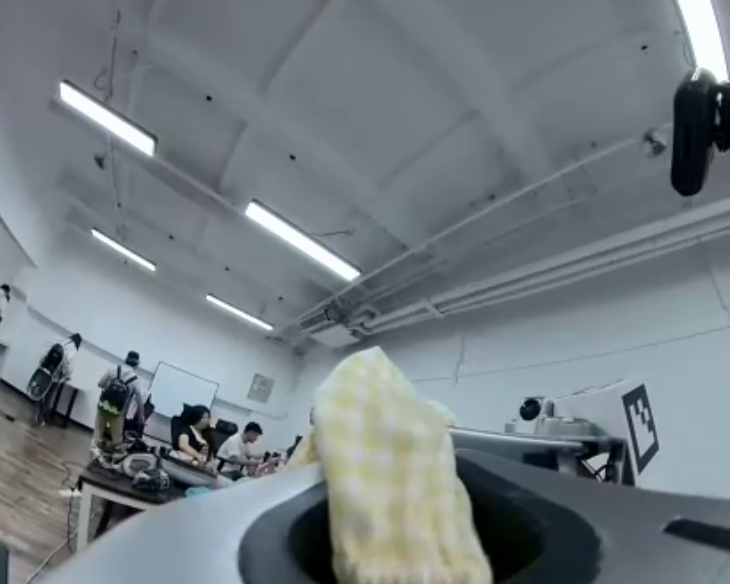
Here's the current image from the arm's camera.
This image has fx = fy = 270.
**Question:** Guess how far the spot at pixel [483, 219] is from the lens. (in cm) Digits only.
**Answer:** 266.8

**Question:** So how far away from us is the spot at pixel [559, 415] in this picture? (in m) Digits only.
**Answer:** 0.145

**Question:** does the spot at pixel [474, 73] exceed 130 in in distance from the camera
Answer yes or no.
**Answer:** no

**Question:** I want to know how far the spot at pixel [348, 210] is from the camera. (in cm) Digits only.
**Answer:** 314.5

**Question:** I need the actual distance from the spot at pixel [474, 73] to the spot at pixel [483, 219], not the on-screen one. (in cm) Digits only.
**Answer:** 142.2

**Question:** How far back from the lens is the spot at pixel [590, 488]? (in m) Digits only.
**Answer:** 0.043

